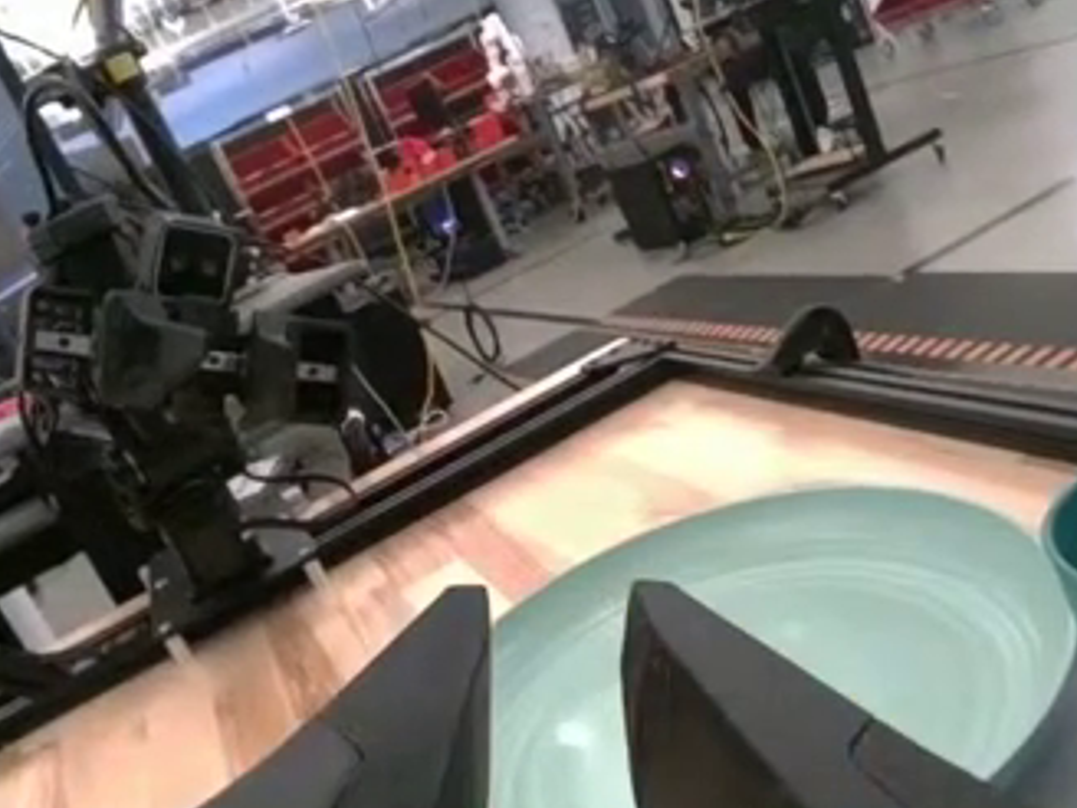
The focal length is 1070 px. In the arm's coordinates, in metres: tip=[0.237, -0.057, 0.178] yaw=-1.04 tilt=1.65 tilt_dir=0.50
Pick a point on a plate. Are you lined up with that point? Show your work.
Plate: at (884, 579)
Going straight down, the gripper lands: below the picture
Gap right in the picture ≈ 0.097 m
Gap up in the picture ≈ 0.301 m
Picture right, in the arm's axes = (cos(yaw), sin(yaw)) = (cos(-1.04), sin(-1.04)) = (0.506, -0.862)
Picture up, in the arm's axes = (-sin(yaw), cos(yaw)) = (0.862, 0.506)
Move = gap right × picture right + gap up × picture up = 0.097 × (0.506, -0.862) + 0.301 × (0.862, 0.506) = (0.309, 0.069) m
New position = tip + move = (0.237, -0.057) + (0.309, 0.069) = (0.546, 0.012) m
Distance to move = √(0.309² + 0.069²) = 0.317 m
Lined up (within 0.02 m)? 0.317 ≥ 0.02, so no
